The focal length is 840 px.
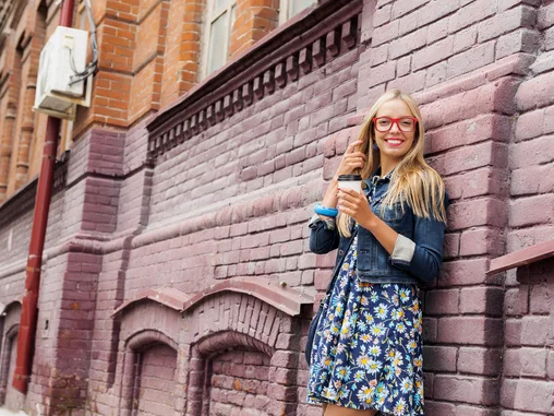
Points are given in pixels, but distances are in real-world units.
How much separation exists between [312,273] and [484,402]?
174cm

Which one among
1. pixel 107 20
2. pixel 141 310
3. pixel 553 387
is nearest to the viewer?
pixel 553 387

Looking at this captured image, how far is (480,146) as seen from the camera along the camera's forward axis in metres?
2.98

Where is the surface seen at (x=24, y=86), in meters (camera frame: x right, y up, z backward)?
(-3.96, 1.90, -13.13)

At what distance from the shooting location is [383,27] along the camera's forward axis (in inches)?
145

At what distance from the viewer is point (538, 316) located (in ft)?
8.93

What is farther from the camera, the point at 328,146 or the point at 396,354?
the point at 328,146

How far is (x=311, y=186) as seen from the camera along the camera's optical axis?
4493 millimetres

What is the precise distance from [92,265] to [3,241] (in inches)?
215

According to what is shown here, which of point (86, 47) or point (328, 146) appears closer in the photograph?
point (328, 146)

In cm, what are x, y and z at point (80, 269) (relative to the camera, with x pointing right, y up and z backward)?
(-180, -56, -768)

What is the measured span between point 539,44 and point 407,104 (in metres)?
0.51

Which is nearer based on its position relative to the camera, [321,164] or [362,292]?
[362,292]

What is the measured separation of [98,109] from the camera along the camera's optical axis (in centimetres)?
784

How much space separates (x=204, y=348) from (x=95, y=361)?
2368 mm

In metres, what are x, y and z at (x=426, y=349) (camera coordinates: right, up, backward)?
(0.54, -0.51, -3.07)

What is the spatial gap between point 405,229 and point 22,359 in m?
6.23

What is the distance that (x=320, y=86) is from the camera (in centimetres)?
477

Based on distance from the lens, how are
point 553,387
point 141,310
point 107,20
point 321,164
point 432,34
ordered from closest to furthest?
1. point 553,387
2. point 432,34
3. point 321,164
4. point 141,310
5. point 107,20

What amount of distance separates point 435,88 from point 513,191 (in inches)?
22.3

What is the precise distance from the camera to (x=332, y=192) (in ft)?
10.9

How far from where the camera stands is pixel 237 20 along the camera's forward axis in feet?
19.7

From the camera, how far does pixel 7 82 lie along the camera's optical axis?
14.5 meters
